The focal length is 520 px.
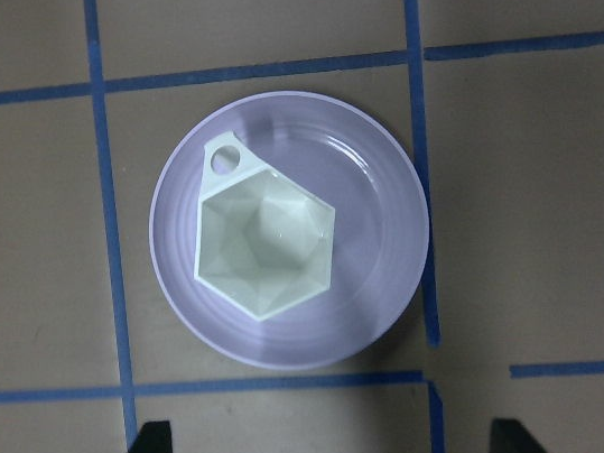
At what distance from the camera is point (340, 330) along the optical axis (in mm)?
385

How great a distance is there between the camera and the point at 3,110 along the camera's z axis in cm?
40.2

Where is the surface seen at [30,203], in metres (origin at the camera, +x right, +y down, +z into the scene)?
(-0.214, -0.018, 0.405)

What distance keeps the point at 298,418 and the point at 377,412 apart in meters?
0.06

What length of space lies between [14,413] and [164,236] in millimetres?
198

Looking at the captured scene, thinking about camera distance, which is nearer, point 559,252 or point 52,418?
point 559,252

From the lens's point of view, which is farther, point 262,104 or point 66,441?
point 66,441

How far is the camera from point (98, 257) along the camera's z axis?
40.4 cm

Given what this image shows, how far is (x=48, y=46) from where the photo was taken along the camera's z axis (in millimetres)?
396

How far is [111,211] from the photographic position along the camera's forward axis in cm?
40.2

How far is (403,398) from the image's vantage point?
39.4cm

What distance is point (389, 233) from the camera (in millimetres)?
380

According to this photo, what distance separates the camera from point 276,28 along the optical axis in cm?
38.4

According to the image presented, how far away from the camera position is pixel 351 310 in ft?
1.26

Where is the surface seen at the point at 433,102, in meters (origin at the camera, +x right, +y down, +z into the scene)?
(0.095, -0.090, 0.380)

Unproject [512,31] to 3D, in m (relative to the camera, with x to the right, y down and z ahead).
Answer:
(0.150, -0.139, 0.374)

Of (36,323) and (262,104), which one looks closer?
(262,104)

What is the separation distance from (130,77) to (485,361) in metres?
0.34

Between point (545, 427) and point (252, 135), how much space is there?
0.31 metres

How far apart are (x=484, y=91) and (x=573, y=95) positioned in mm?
62

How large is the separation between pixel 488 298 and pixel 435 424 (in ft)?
0.34
